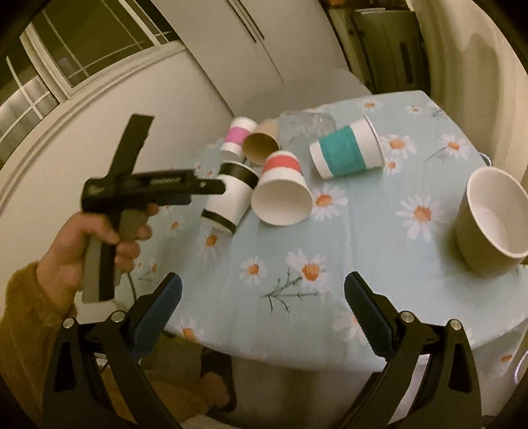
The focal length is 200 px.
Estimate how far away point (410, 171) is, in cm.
21.6
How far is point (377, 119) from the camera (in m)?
0.30
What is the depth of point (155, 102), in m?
0.90
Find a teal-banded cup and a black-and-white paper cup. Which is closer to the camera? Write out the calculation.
Teal-banded cup: at (352, 149), depth ≈ 21.9 cm
Black-and-white paper cup: at (224, 210), depth ≈ 27.7 cm
Depths: 21.9 < 27.7
Closer to the camera: teal-banded cup
